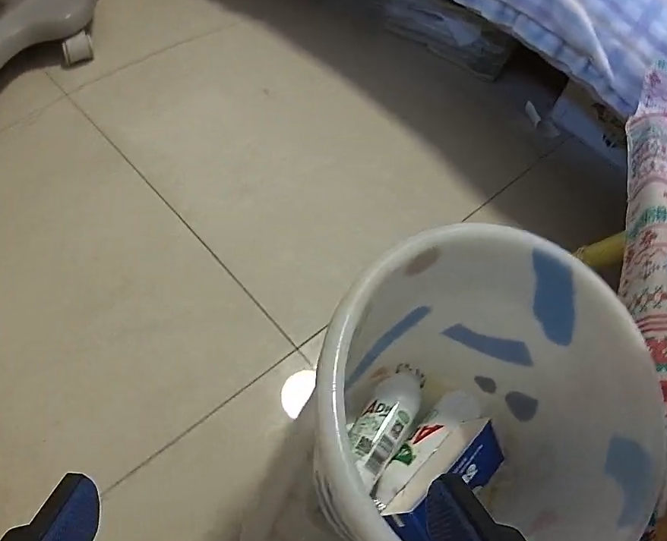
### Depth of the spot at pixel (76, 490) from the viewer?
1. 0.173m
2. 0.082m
2

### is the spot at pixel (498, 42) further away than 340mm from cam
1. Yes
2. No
1

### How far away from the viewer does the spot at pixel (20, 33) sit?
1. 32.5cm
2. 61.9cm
2

